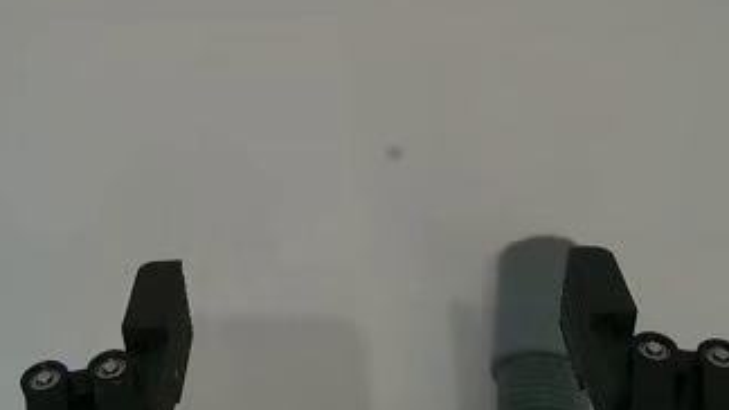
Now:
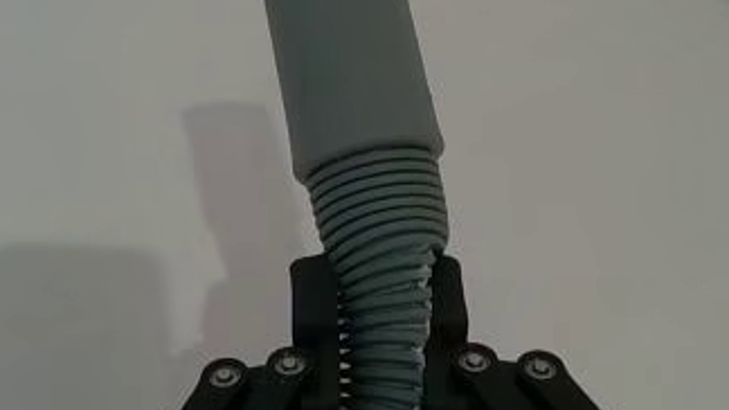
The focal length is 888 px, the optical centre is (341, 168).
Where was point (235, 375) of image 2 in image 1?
on the gripper
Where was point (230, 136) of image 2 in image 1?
[240, 356]
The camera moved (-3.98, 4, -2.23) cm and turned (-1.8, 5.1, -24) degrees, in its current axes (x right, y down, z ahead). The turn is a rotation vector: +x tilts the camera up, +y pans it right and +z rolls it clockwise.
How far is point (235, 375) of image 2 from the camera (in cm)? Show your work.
In image 1: it moves with the camera, so can't triangulate
Depth by eye: about 15.2 cm
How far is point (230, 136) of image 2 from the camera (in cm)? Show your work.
In image 1: (240, 356)
Lens distortion: small
Without the rotation = (240, 356) rotated by (1.8, -5.1, 24) degrees = (99, 257)
Shift in x = 99 - 230 = -131 px
Pixels from centre = 99 - 341 = -242 px
Depth = (focal length * move right - pixels from centre * move ahead) / shift = (888 * (-3.98) - (-242) * (-2.23)) / (-131) = (-3534.24 - 539.66) / (-131) = -4073.9 / (-131) = 31.1 cm
